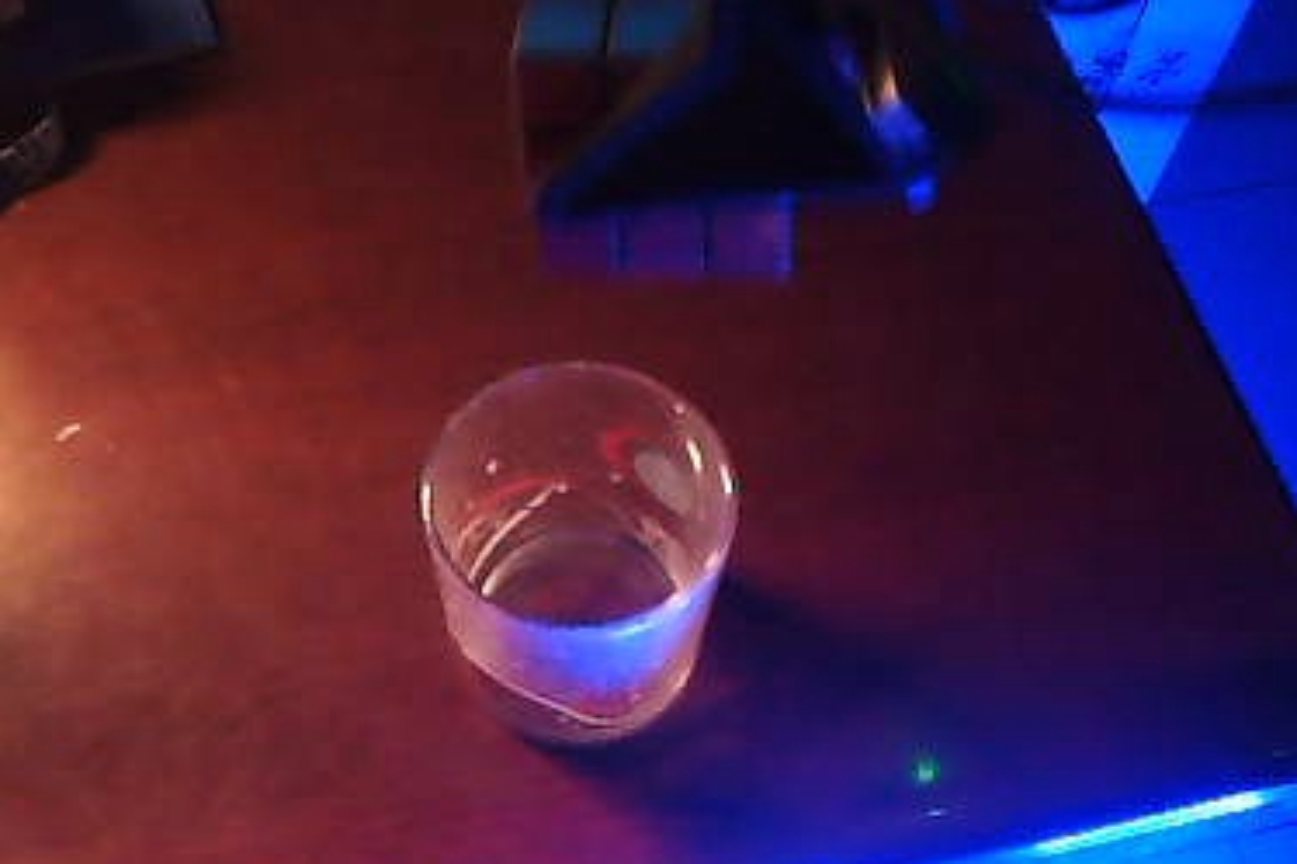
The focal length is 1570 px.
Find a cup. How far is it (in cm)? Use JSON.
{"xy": [580, 487], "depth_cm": 45.5}
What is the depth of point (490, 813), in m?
0.448
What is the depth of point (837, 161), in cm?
30.3
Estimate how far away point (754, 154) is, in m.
0.310
